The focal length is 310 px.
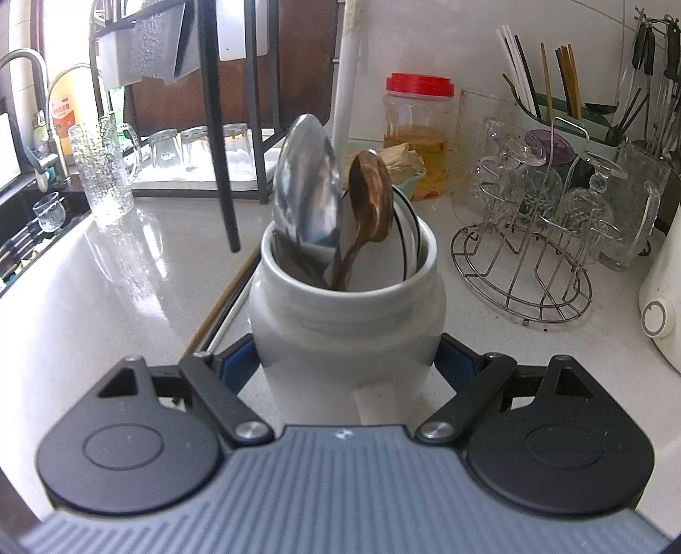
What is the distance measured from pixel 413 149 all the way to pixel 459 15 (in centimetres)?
23.4

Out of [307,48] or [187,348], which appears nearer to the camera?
[187,348]

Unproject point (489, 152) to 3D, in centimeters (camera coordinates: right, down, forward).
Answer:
(18.0, -13.6, 34.4)

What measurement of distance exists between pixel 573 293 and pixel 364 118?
0.396 meters

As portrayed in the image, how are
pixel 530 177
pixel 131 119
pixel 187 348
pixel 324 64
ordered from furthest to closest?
pixel 131 119, pixel 324 64, pixel 530 177, pixel 187 348

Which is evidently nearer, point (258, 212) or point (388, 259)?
point (388, 259)

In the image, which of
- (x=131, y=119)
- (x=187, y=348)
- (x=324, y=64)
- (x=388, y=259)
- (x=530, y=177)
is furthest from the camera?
(x=131, y=119)

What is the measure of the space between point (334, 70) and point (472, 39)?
8.44 inches

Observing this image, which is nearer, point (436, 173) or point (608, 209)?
point (608, 209)

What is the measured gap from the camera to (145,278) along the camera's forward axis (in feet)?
0.935

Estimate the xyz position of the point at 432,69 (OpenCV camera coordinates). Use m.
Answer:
(0.133, -0.289, 0.398)

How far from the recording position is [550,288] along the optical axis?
27.6cm

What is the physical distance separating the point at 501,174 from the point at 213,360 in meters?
0.290

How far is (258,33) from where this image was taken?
0.310 m

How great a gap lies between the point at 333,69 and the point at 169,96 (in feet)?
0.908

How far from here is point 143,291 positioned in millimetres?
270

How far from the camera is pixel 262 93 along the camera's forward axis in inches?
15.56

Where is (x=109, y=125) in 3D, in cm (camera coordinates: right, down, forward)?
(-33.9, -19.7, 33.1)

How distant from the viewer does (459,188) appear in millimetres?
421

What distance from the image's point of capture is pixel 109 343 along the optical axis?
21.5cm

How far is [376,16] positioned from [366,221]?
1.450 feet

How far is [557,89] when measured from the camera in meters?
0.352

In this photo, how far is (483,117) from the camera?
0.357m
